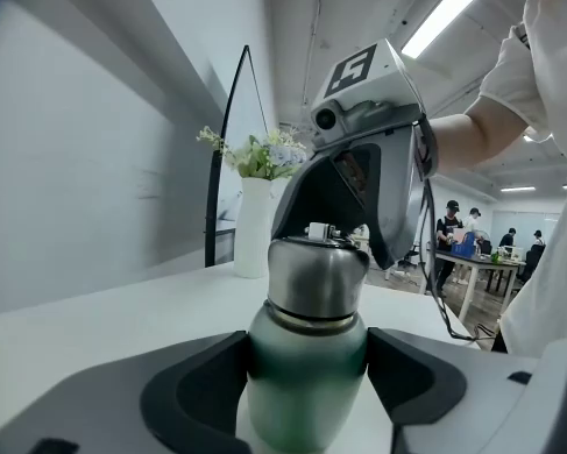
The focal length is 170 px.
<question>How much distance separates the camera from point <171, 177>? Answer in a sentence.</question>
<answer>The camera is 84.1 centimeters from point <171, 177>.</answer>
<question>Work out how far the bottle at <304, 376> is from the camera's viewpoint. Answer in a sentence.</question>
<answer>The camera is 7.0 centimeters from the bottle at <304, 376>.</answer>
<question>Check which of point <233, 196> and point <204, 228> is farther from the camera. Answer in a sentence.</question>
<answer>It would be point <204, 228>.</answer>
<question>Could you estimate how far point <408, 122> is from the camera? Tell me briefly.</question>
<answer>About 9.3 centimeters from the camera.</answer>
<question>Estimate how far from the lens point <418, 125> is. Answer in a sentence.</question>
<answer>It's about 9.5 centimeters away.</answer>
